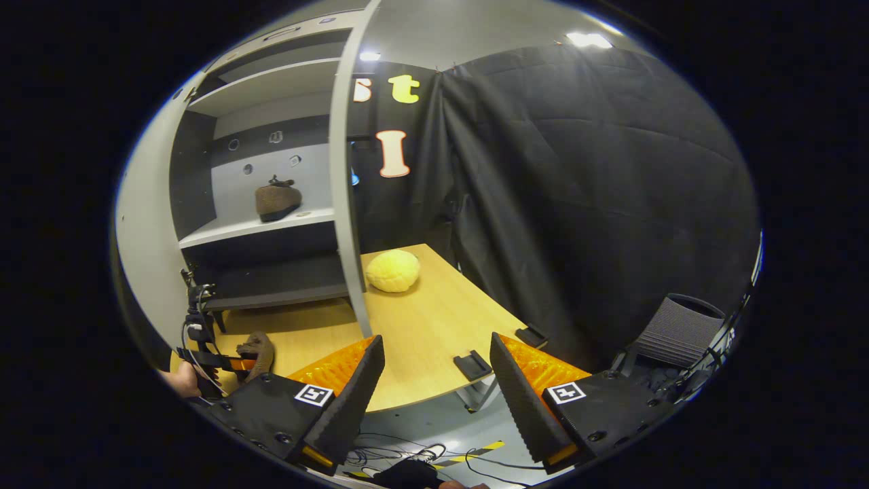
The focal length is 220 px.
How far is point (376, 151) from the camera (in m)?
0.974
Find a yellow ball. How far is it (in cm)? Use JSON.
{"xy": [394, 267], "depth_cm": 68.7}
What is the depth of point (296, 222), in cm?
37.8
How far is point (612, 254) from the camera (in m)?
0.574
